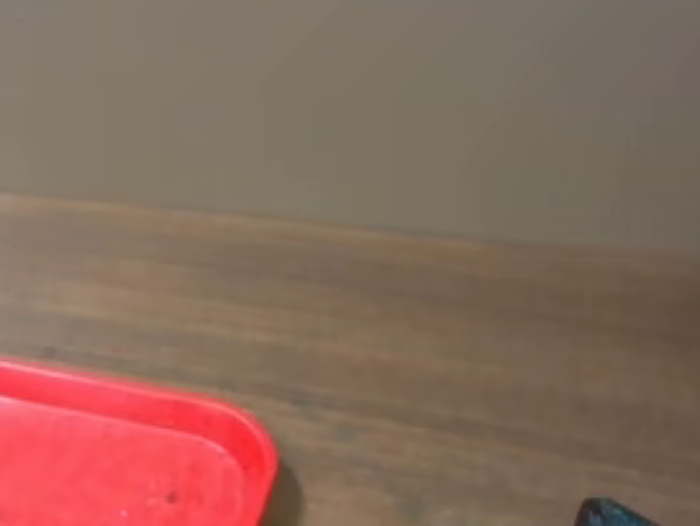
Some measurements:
Relative to the spot at pixel x=506, y=493, how far back does the spot at pixel x=550, y=257 sit? Give it in mm.
217 millimetres.

The spot at pixel x=111, y=168 is how far from the camera? Give it in mm.
646 millimetres.

Quick one: depth of the spot at pixel x=275, y=209? Give it in mm.
642 millimetres.

how far away is the spot at pixel x=550, y=257 from the spot at pixel x=24, y=398
Give it in mm.
363 millimetres.

Compared with the spot at pixel x=24, y=398, is the spot at pixel x=278, y=283 farther from the camera?
Yes.

